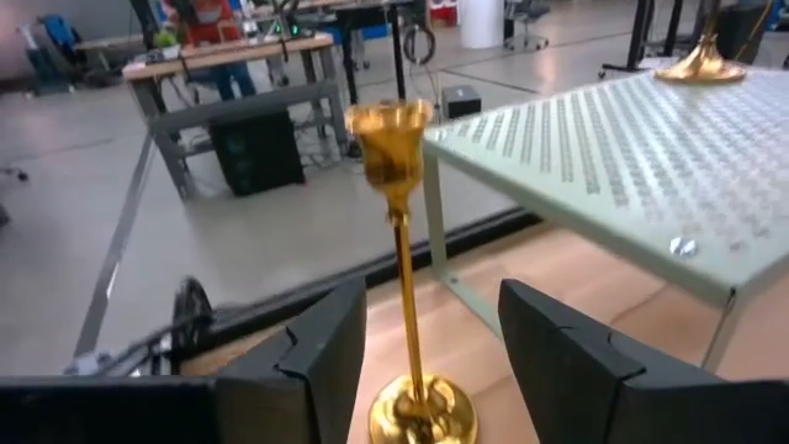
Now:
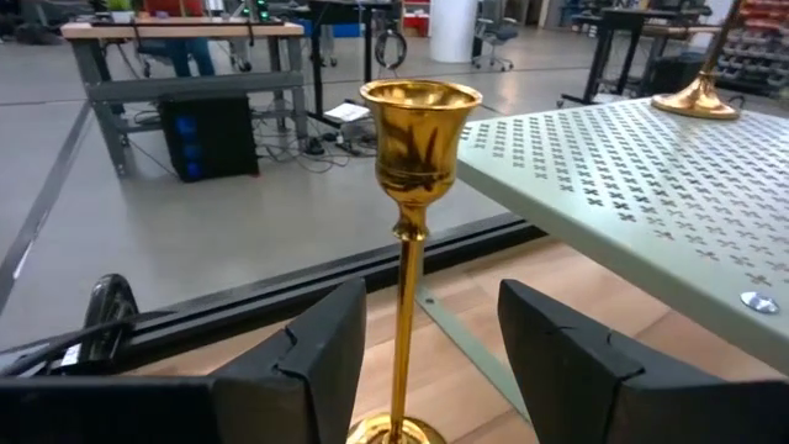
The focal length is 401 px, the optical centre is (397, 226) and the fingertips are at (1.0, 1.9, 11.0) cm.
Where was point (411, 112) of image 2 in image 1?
[382, 132]
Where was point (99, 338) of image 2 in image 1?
[184, 329]
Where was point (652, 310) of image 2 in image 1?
[655, 282]
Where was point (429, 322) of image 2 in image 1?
[453, 299]
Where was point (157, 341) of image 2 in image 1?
[229, 327]
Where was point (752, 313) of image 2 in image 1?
[678, 258]
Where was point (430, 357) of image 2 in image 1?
[455, 328]
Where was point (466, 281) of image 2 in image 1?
[488, 261]
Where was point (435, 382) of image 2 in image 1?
[459, 349]
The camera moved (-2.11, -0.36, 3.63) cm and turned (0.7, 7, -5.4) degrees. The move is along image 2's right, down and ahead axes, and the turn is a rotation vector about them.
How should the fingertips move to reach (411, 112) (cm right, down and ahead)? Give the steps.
Same point in image 1: (382, 132)
Lens distortion: small
Corrected for the turn = (382, 132) rotated by (-0.7, -7, 5.4) degrees = (341, 133)
Parallax in x = 341 - 411 = -70 px
Pixels from centre = 341 - 397 = -56 px
Depth = (focal length * move right - pixels from centre * move ahead) / parallax = (401 * (-2.11) - (-56) * 3.63) / (-70) = (-846.11 - (-203.28)) / (-70) = -642.83 / (-70) = 9.2 cm
Right of the camera = (x - centre x) * depth / focal length = (411 - 397) * 9.2 / 401 = 0.3 cm
Down from the camera = (y - centre y) * depth / focal length = (112 - 226) * 9.2 / 401 = -2.6 cm
From the fingertips = (right, down, depth) - fingertips = (0.3, -2.6, 9.2) - (1.0, 1.9, 11.0) = (-0.7, -4.5, -1.8) cm
Between the fingers? no
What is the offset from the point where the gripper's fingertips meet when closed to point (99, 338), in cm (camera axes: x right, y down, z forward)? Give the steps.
Same point in image 1: (184, 329)
Lens distortion: small
Corrected for the turn = (184, 329) rotated by (-0.7, -7, 5.4) degrees = (106, 318)
Parallax in y = 318 - 338 = -20 px
Pixels from centre = 318 - 226 = 92 px
Depth = (focal length * move down - pixels from centre * move ahead) / parallax = (401 * (-0.36) - 92 * 3.63) / (-20) = (-144.36 - 333.96) / (-20) = -478.32 / (-20) = 23.9 cm
Right of the camera ~ -18.1 cm
Down from the camera ~ 6.8 cm
From the fingertips = (right, down, depth) - fingertips = (-18.1, 6.8, 23.9) - (1.0, 1.9, 11.0) = (-19.1, 4.9, 12.9) cm
Between the fingers? no
